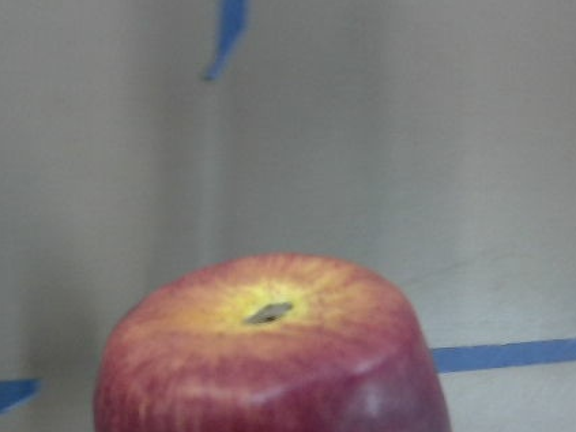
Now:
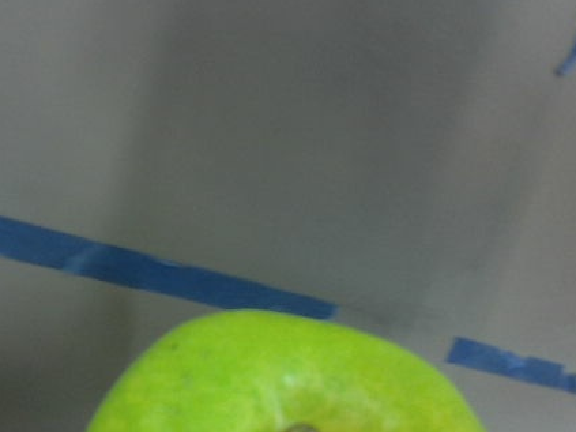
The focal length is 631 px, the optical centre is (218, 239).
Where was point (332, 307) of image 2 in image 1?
[35, 381]
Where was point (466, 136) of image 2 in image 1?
[124, 171]
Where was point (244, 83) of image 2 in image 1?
out of view
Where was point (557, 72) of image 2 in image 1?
[206, 78]
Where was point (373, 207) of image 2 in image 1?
[42, 271]
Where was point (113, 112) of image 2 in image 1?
out of view
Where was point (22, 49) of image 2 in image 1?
out of view
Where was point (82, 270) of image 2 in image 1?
out of view
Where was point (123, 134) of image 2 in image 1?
out of view
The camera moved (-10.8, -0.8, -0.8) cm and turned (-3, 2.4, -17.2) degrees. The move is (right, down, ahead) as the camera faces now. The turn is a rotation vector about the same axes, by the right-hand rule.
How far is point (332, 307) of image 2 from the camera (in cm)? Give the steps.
Same point in image 1: (35, 381)
Lens distortion: small
With the camera's turn undone = (35, 381) rotated by (3, -2.4, 17.2) degrees = (-21, 284)
Parallax in x = -21 - 332 = -353 px
Pixels from centre = -21 - 218 = -239 px
Depth = (focal length * move right - pixels from centre * move ahead) / parallax = (631 * (-10.8) - (-239) * (-0.8)) / (-353) = (-6814.8 - 191.2) / (-353) = -7006 / (-353) = 19.8 cm
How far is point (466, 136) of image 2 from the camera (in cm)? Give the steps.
Same point in image 1: (124, 171)
Lens distortion: small
With the camera's turn undone = (124, 171) rotated by (3, -2.4, 17.2) degrees = (126, 108)
Parallax in x = 126 - 466 = -340 px
Pixels from centre = 126 - 218 = -92 px
Depth = (focal length * move right - pixels from centre * move ahead) / parallax = (631 * (-10.8) - (-92) * (-0.8)) / (-340) = (-6814.8 - 73.6) / (-340) = -6888.4 / (-340) = 20.3 cm
